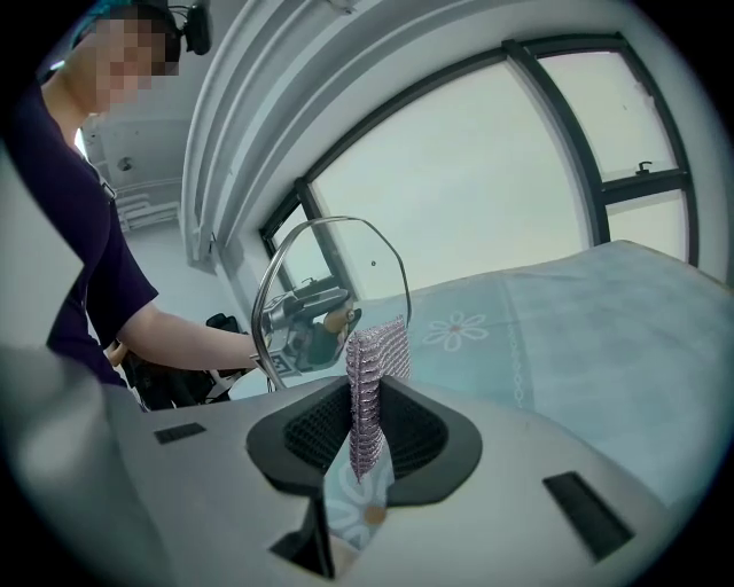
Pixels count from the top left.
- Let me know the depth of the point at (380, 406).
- 9 cm
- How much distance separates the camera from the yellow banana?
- I don't see a yellow banana.
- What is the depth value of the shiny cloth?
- 10 cm
